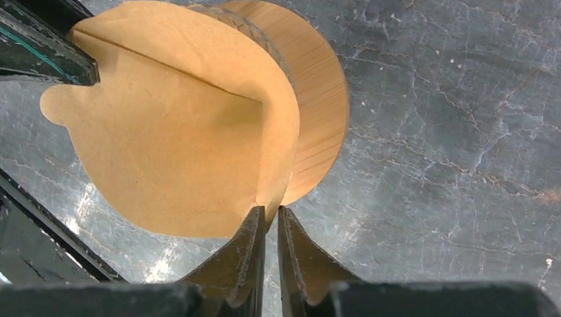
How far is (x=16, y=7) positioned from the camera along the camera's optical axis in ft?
0.428

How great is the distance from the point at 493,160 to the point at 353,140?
0.381ft

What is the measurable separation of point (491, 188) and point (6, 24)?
335 mm

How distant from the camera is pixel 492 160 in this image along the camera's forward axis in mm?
308

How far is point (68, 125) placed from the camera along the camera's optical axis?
0.163 meters

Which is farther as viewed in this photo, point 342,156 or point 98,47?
point 342,156

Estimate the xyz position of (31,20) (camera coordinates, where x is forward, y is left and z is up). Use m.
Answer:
(0.134, 0.090, 0.050)

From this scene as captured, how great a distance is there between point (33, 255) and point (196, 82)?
489 mm

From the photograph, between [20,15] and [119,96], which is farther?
[119,96]

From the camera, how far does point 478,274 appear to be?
1.071 ft

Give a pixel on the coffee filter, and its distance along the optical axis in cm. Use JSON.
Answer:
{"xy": [179, 145], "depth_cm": 17.4}

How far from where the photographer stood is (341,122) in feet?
0.648

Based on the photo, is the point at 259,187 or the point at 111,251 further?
the point at 111,251

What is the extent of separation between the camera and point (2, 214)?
51.2cm

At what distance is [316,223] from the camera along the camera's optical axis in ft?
1.206

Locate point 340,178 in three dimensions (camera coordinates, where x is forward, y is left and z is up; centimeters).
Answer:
(35.2, -5.6, -1.9)

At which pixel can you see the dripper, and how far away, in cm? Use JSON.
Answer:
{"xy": [324, 110], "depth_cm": 19.9}

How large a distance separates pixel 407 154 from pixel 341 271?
26.5cm

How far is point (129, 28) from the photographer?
0.145 metres
